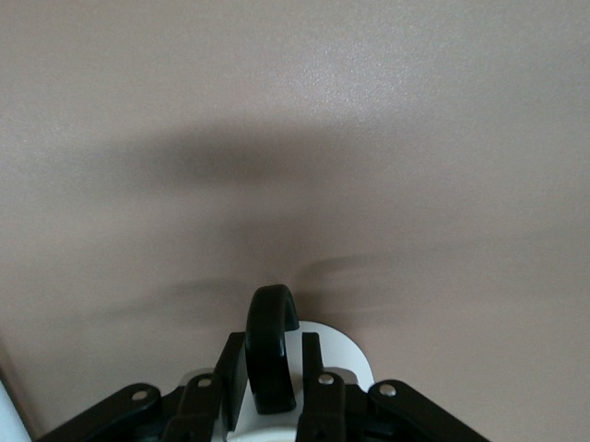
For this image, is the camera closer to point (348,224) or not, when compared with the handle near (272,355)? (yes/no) no
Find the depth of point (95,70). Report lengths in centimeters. 18cm
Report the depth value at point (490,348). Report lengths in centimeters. 21cm
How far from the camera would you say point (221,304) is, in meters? 0.21m
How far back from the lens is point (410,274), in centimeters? 20cm
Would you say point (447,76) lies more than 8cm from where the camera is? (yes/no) yes
